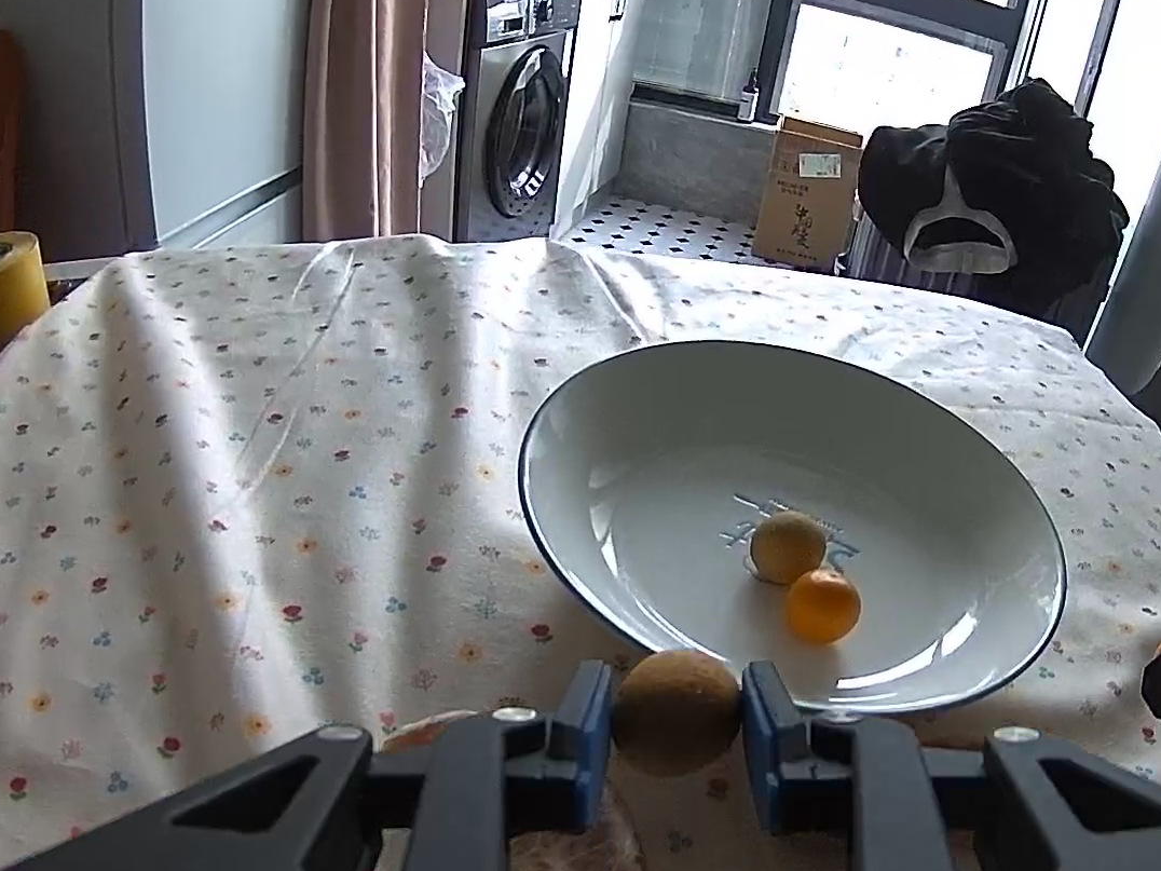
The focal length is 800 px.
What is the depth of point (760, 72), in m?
2.598
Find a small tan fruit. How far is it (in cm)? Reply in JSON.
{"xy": [787, 547], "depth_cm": 28.7}
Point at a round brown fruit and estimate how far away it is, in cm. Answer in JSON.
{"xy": [675, 715], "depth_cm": 13.0}
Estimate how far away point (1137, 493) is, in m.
0.407
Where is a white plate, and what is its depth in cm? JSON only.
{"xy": [950, 460], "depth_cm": 34.5}
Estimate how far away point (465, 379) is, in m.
0.369
